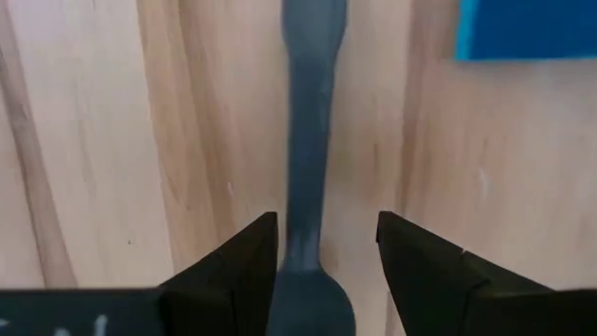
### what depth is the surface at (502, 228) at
From the viewpoint of this photo, the surface at (502, 228) is 13.1 centimetres away.

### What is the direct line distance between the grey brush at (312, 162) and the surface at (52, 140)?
The surface at (52, 140) lies at a distance from the grey brush at (312, 162) of about 9.9 centimetres.

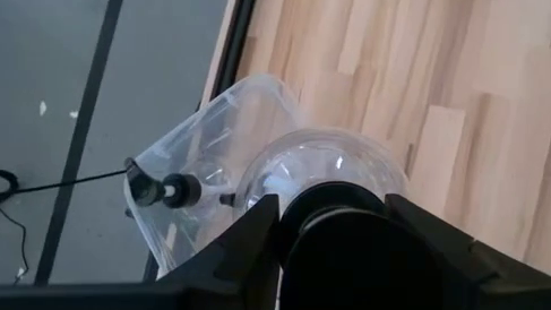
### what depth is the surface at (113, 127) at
From the viewpoint of this photo, the surface at (113, 127) is 157.1 centimetres away.

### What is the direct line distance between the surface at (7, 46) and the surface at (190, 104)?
The surface at (190, 104) lies at a distance from the surface at (7, 46) of about 100.8 centimetres.

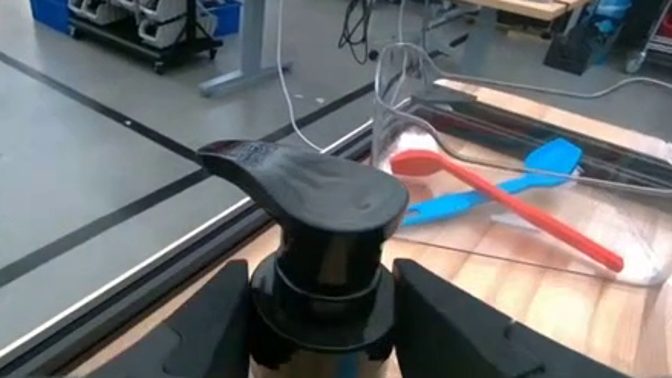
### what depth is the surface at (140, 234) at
From the viewpoint of this photo, the surface at (140, 234) is 160.0 centimetres away.

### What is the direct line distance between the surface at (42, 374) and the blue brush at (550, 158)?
The blue brush at (550, 158) lies at a distance from the surface at (42, 374) of about 42.9 centimetres.

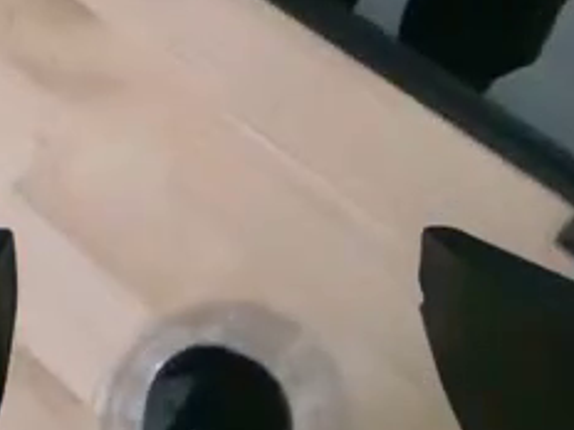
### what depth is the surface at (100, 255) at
From the viewpoint of this photo, the surface at (100, 255) is 34.8 centimetres away.

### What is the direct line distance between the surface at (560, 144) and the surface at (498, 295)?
The surface at (498, 295) lies at a distance from the surface at (560, 144) of about 30.3 centimetres.

